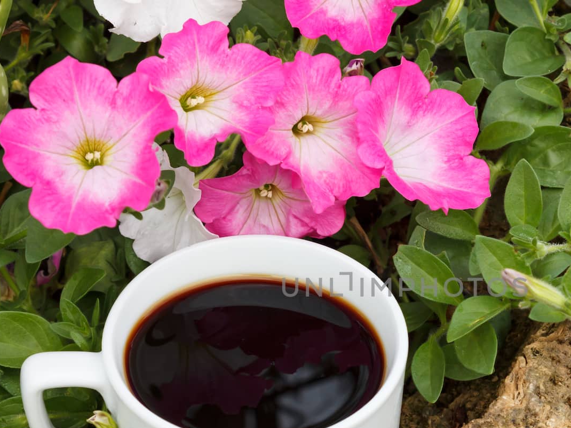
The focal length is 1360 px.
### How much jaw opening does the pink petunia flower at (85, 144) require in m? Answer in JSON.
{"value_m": 0.050}

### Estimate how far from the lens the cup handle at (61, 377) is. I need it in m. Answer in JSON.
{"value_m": 0.381}

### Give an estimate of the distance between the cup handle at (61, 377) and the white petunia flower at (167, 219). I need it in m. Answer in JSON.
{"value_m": 0.081}

